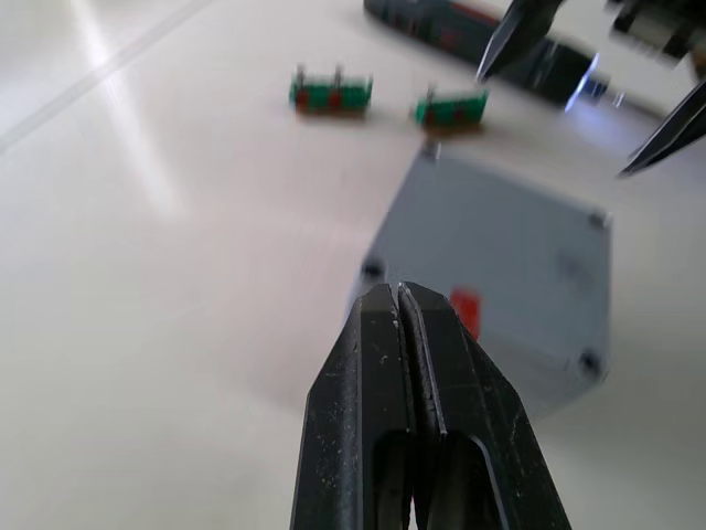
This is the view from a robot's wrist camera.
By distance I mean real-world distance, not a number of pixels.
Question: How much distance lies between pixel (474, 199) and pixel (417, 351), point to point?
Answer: 9.5 centimeters

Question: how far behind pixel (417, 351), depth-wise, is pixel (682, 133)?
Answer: 9.2 centimeters

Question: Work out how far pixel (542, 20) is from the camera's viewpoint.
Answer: 20.5 centimeters

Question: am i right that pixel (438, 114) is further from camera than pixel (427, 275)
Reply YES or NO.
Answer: YES

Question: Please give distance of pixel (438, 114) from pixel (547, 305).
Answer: 16.3 centimeters

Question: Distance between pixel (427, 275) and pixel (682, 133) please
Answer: 12.0 centimeters

